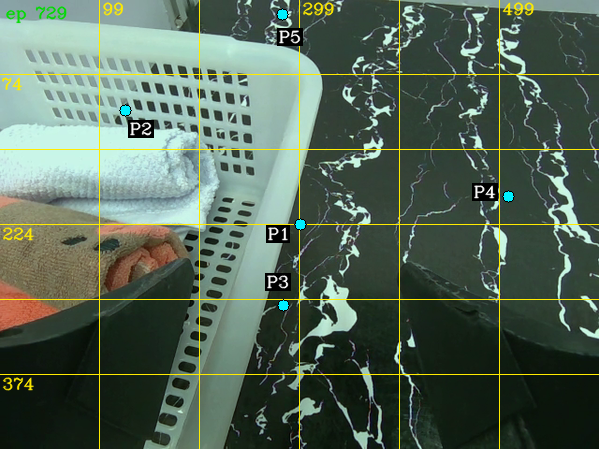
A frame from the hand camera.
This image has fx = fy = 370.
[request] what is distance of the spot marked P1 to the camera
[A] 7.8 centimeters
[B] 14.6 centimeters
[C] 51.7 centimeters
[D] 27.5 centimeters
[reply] D
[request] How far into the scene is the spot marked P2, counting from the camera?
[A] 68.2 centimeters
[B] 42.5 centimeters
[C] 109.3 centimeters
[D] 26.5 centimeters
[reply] D
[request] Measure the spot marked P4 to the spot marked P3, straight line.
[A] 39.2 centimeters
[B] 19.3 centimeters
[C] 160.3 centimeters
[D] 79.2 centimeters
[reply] B
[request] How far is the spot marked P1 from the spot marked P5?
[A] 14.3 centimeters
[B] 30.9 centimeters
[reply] B
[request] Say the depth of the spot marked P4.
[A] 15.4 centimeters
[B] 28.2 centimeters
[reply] B
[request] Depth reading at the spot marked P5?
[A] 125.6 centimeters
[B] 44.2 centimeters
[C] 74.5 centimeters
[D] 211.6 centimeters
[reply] B
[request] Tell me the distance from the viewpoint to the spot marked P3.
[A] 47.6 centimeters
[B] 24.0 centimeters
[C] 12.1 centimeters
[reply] B
